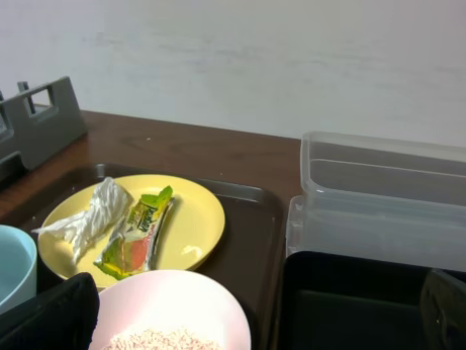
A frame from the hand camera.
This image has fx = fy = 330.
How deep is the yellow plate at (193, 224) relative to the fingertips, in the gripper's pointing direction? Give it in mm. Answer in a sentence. Ignoring sideways offset, the yellow plate at (193, 224) is ahead of the fingertips along the gripper's axis by 247 mm.
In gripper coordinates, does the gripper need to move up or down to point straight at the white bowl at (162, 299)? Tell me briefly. The gripper should go down.
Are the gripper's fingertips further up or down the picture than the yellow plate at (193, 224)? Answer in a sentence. The gripper's fingertips are further down in the picture.
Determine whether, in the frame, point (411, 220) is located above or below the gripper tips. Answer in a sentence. In the frame, point (411, 220) is above the gripper tips.
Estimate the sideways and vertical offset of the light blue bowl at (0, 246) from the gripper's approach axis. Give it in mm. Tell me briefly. You'd move 224 mm left and 101 mm down.
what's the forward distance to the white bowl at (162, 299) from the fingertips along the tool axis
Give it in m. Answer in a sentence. The fingertips would come level with the white bowl at (162, 299) after a forward move of 0.122 m.
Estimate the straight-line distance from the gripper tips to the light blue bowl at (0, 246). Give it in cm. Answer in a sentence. The light blue bowl at (0, 246) sits 29.5 cm from the gripper's fingertips.
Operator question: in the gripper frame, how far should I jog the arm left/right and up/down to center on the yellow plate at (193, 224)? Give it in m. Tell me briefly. You'd move 0.069 m left and 0.129 m down.
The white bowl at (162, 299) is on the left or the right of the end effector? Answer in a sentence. Aligning the TCP with the white bowl at (162, 299) requires a shift to the left.
